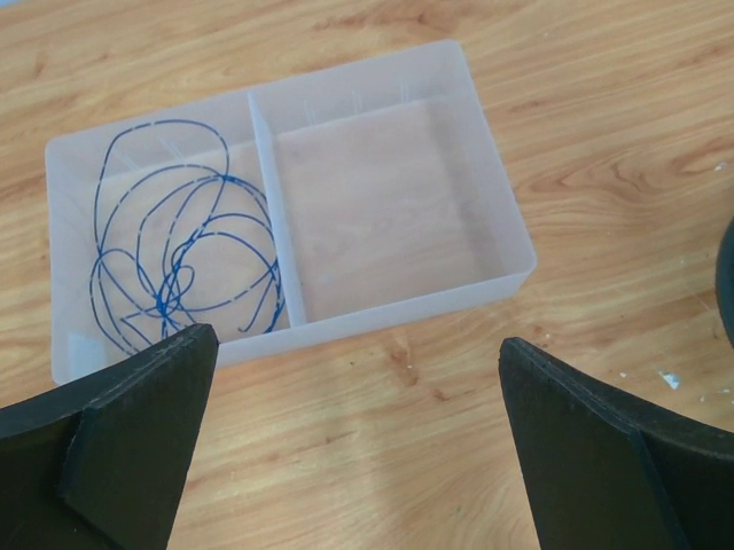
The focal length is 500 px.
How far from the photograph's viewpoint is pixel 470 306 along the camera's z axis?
1.075 ft

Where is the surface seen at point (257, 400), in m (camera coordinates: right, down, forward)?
(-0.073, 0.083, 0.326)

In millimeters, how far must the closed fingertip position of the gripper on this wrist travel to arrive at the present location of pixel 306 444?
192

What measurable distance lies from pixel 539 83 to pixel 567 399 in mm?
345

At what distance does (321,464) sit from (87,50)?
15.76 inches

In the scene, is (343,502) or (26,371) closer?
(343,502)

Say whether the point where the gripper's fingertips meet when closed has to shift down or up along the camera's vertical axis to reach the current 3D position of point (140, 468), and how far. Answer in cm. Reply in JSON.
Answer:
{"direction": "down", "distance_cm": 2.0}

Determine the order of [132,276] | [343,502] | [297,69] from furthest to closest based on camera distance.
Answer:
[297,69] → [132,276] → [343,502]

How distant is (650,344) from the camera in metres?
0.318

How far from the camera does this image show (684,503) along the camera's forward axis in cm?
6.5

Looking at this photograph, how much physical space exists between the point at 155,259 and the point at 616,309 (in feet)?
1.061

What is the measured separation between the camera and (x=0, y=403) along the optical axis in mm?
337

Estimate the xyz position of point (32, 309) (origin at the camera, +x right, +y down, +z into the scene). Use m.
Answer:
(-0.247, 0.026, 0.357)

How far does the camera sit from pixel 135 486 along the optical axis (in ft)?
0.323

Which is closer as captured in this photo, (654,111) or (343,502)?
(343,502)

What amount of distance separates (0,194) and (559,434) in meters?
0.451

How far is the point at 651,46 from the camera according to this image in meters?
0.386

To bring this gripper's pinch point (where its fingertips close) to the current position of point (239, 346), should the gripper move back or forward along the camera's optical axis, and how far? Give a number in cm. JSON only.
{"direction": "forward", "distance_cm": 14.3}

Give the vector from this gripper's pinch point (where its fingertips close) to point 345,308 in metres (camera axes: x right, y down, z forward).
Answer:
(-0.011, 0.003, 0.190)

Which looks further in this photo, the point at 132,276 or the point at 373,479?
the point at 132,276

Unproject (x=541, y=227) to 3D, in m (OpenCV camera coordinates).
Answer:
(0.122, -0.033, 0.348)

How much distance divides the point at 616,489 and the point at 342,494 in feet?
0.823

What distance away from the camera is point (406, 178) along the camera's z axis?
1.201ft

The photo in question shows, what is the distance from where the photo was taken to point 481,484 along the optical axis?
301 mm

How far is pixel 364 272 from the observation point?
0.346 m

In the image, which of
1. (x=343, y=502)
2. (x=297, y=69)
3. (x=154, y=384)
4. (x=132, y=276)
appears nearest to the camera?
(x=154, y=384)

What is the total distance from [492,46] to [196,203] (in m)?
0.264
